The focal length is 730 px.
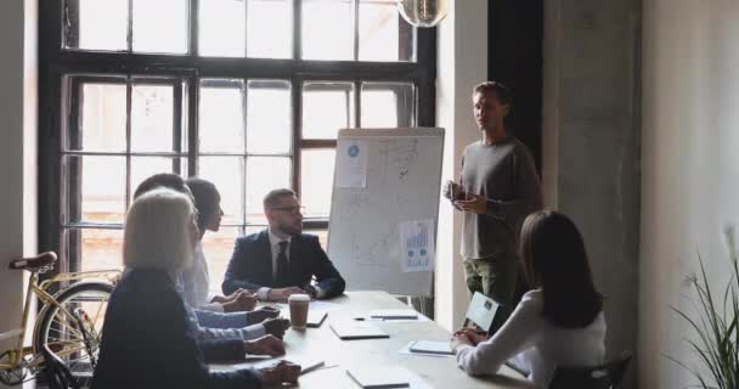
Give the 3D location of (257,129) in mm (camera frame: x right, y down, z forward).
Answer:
(-689, -398, 4488)

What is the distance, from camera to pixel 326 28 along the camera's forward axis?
15.0ft

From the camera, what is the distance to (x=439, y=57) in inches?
180

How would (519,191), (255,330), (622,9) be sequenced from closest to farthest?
(255,330) < (519,191) < (622,9)

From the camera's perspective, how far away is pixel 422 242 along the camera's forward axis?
410 centimetres

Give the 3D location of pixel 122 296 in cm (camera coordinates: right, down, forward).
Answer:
(-61, 25, 182)

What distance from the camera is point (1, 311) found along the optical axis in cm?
391

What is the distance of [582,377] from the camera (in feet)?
6.15

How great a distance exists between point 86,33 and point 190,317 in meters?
2.99

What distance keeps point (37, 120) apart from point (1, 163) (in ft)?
1.30

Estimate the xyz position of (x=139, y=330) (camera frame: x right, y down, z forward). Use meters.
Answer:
(-0.56, 0.33, 1.78)

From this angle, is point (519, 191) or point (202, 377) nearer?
point (202, 377)

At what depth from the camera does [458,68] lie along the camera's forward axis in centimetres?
427

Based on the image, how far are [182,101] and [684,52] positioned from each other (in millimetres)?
2825

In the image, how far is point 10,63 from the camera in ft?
12.8

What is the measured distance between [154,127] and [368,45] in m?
1.40

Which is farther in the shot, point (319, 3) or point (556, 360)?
point (319, 3)

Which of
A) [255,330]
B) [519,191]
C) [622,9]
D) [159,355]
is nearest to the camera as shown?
[159,355]

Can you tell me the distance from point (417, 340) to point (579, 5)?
8.50 feet

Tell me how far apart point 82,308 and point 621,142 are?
3286 millimetres

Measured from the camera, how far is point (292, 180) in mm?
4520

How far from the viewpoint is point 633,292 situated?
4.26 m
